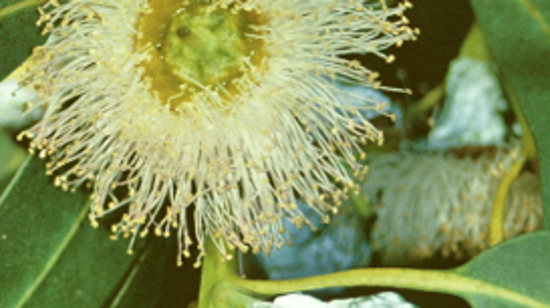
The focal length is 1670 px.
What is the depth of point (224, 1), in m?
0.204
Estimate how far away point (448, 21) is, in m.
0.217
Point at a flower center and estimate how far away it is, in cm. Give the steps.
Location: (196, 43)
Endpoints: (138, 49), (260, 39)
Apparent size = √((260 − 138)² + (49 − 39)²) = 122 px
Real size ≈ 1.5 cm
Depth = focal length × real size / apparent size = 1670 × 1.5 / 122 = 20.5 cm
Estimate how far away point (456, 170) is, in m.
0.214
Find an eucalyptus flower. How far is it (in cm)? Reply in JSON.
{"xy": [214, 57], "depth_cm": 20.8}
